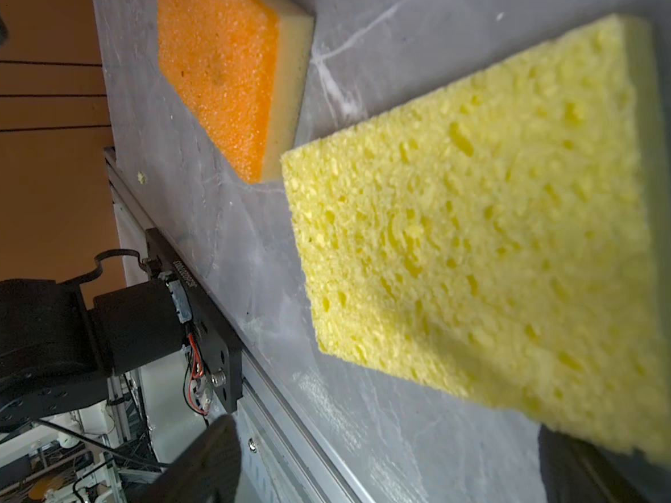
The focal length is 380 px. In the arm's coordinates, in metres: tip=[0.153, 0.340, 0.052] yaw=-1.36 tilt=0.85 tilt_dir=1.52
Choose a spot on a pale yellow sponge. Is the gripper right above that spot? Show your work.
Pale yellow sponge: at (483, 219)
Going straight down, the gripper lands at: (441, 389)
Offset right in the image ≈ 0.009 m
Offset up in the image ≈ 0.049 m
Image right, in the arm's axes = (cos(yaw), sin(yaw)) = (cos(-1.36), sin(-1.36)) = (0.209, -0.978)
Image up, in the arm's axes = (-sin(yaw), cos(yaw)) = (0.978, 0.209)
Move = offset right · image right + offset up · image up = 0.009 · (0.209, -0.978) + 0.049 · (0.978, 0.209) = (0.050, 0.001) m
New position = tip + move = (0.153, 0.340) + (0.050, 0.001) = (0.203, 0.341) m
Length of the move = √(0.050² + 0.001²) = 0.050 m
Lined up (within 0.02 m)? 0.050 ≥ 0.02, so no
